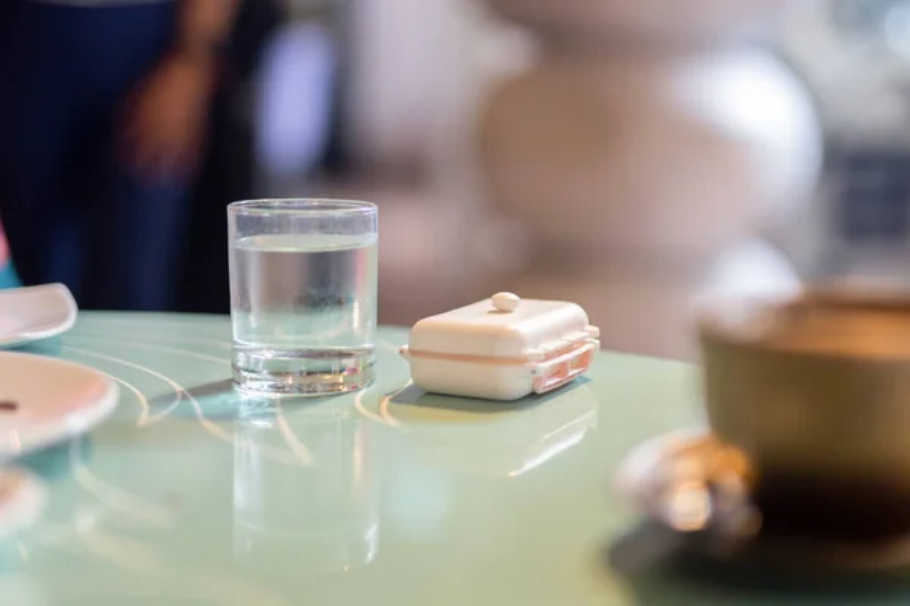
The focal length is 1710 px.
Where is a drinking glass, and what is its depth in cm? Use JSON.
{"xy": [302, 294], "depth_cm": 77.7}
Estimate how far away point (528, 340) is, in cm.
75.2
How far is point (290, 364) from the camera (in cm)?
77.6
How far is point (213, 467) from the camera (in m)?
0.666
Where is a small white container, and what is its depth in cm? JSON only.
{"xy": [501, 349], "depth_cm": 74.7}
